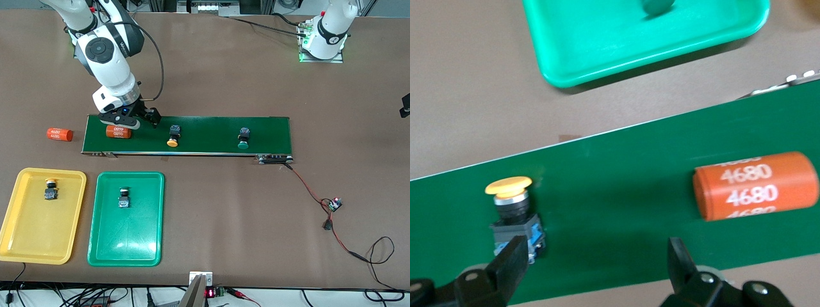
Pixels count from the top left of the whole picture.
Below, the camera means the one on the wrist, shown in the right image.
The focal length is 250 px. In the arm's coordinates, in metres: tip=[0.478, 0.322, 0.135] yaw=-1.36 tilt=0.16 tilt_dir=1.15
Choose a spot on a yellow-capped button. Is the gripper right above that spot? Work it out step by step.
Yellow-capped button: pixel (512, 211)
Where the gripper would land: (614, 215)
Error right in the picture ≈ -0.090 m
Error up in the picture ≈ 0.008 m
Picture right, in the arm's axes = (cos(yaw), sin(yaw)) = (cos(-1.36), sin(-1.36)) = (0.209, -0.978)
Picture up, in the arm's axes = (-sin(yaw), cos(yaw)) = (0.978, 0.209)
Move = error right × picture right + error up × picture up = -0.090 × (0.209, -0.978) + 0.008 × (0.978, 0.209) = (-0.011, 0.090) m
Goal = tip + move = (0.478, 0.322) + (-0.011, 0.090) = (0.467, 0.412) m
Distance to move = √((-0.011)² + 0.090²) = 0.091 m
Lined up (within 0.02 m)? 0.091 ≥ 0.02, so no
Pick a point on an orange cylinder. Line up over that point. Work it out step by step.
Orange cylinder: pixel (756, 185)
Where the gripper would land: (614, 215)
Error right in the picture ≈ 0.113 m
Error up in the picture ≈ 0.034 m
Picture right, in the arm's axes = (cos(yaw), sin(yaw)) = (cos(-1.36), sin(-1.36)) = (0.209, -0.978)
Picture up, in the arm's axes = (-sin(yaw), cos(yaw)) = (0.978, 0.209)
Move = error right × picture right + error up × picture up = 0.113 × (0.209, -0.978) + 0.034 × (0.978, 0.209) = (0.057, -0.103) m
Goal = tip + move = (0.478, 0.322) + (0.057, -0.103) = (0.535, 0.219) m
Distance to move = √(0.057² + (-0.103)²) = 0.118 m
Lined up to begin with (within 0.02 m)? 0.118 ≥ 0.02, so no
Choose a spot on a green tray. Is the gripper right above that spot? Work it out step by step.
Green tray: pixel (602, 51)
Where the gripper would land: (614, 215)
Error right in the picture ≈ -0.020 m
Error up in the picture ≈ 0.181 m
Picture right, in the arm's axes = (cos(yaw), sin(yaw)) = (cos(-1.36), sin(-1.36)) = (0.209, -0.978)
Picture up, in the arm's axes = (-sin(yaw), cos(yaw)) = (0.978, 0.209)
Move = error right × picture right + error up × picture up = -0.020 × (0.209, -0.978) + 0.181 × (0.978, 0.209) = (0.173, 0.057) m
Goal = tip + move = (0.478, 0.322) + (0.173, 0.057) = (0.651, 0.379) m
Distance to move = √(0.173² + 0.057²) = 0.182 m
Lined up (within 0.02 m)? 0.182 ≥ 0.02, so no
